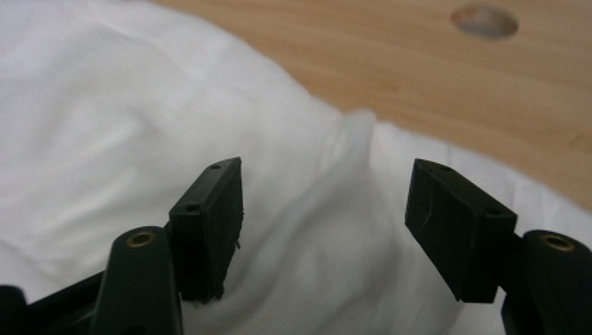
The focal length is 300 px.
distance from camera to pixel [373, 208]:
15.0 cm
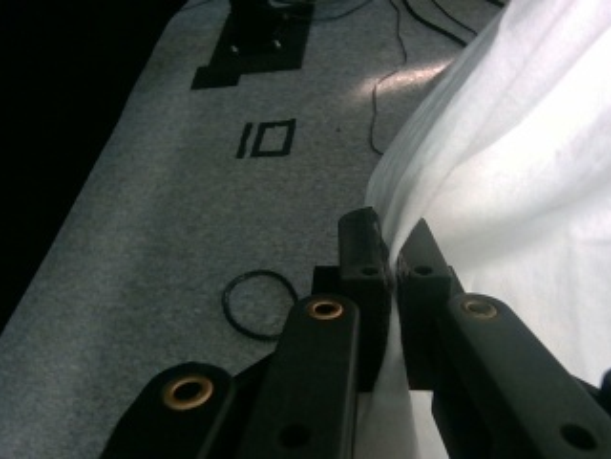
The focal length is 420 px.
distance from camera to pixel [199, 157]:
109.6 cm
